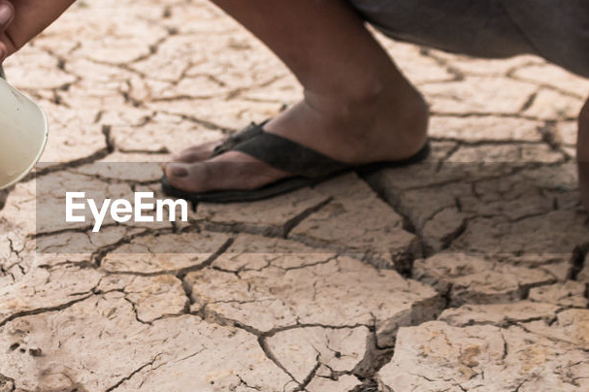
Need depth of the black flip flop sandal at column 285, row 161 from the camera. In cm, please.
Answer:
Approx. 108.0 centimeters
